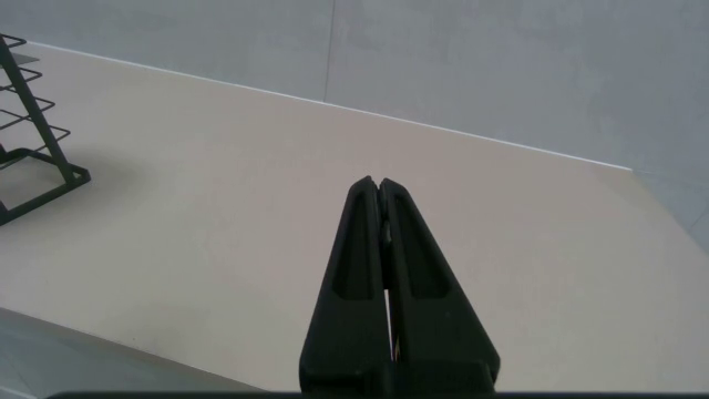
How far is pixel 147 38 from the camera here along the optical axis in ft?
2.56

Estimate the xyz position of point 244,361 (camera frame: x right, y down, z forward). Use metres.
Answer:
(-0.079, 0.120, 0.267)

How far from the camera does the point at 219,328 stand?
0.28 m

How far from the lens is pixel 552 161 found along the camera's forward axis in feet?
1.74

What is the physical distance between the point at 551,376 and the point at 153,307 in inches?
12.60

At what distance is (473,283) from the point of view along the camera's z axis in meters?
0.34

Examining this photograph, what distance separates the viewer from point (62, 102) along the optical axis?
0.55 meters

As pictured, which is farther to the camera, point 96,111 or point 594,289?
point 96,111

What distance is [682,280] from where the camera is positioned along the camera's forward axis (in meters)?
0.37

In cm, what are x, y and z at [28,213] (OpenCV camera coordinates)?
(-32.7, 1.4, 36.6)

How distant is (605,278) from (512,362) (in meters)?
0.16

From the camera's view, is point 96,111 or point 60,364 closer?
point 60,364

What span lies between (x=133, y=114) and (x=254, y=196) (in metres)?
0.28

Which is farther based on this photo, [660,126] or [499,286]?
[660,126]

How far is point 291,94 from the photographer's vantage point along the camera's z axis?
2.482 ft

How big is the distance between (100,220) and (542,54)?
2.178ft

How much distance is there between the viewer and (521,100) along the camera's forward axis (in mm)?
645

